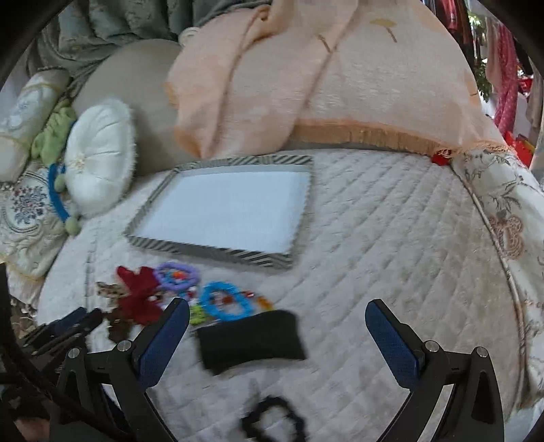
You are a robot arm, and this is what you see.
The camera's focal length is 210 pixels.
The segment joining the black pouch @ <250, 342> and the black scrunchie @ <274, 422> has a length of 9.1 cm.
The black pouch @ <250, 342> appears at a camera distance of 17.7 cm.
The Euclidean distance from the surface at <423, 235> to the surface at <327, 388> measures 24.8 cm.
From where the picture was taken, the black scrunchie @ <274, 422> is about 14.8 cm away.
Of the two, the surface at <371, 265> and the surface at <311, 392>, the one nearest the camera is the surface at <311, 392>.
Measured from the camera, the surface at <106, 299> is 28.0 cm away.
